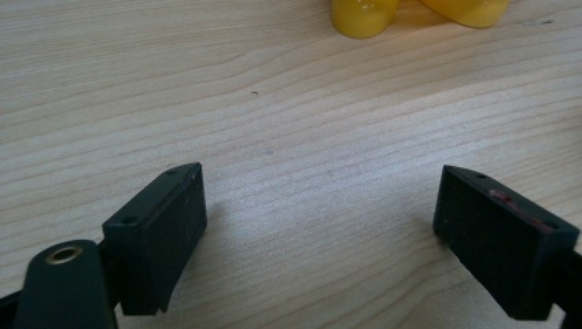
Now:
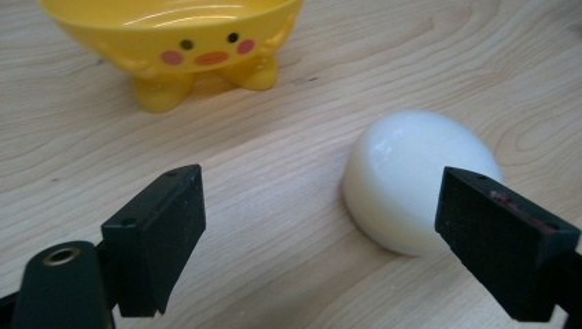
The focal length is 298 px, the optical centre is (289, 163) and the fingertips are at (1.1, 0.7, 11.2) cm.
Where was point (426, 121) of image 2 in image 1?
out of view
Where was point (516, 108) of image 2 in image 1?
out of view
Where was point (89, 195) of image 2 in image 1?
[292, 115]
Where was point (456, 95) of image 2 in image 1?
out of view
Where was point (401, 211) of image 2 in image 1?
out of view
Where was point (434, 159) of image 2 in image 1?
out of view
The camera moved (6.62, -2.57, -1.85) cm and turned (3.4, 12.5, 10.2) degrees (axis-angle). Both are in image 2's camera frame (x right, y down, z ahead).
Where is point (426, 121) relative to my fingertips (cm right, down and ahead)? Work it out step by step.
Match in image 1: out of view, so can't triangulate
Estimated depth: about 13.5 cm
Right of the camera = (x - centre x) * depth / focal length = (426 - 289) * 13.5 / 298 = 6.2 cm
Down from the camera = (y - centre y) * depth / focal length = (121 - 163) * 13.5 / 298 = -1.9 cm
Offset = (right, down, depth) - fingertips = (6.2, -1.9, 13.5) - (1.1, 0.7, 11.2) = (5.1, -2.6, 2.3) cm
If I closed now, would that point be between the fingertips? no
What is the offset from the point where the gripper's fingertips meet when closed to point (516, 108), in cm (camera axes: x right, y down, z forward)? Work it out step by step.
Match in image 1: out of view, so can't triangulate
Estimated depth: about 20.3 cm
Right of the camera: about 15.7 cm
Down from the camera: about -3.8 cm
Offset = (right, down, depth) - fingertips = (15.7, -3.8, 20.3) - (1.1, 0.7, 11.2) = (14.6, -4.5, 9.1) cm
If I closed now, would that point be between the fingertips? no
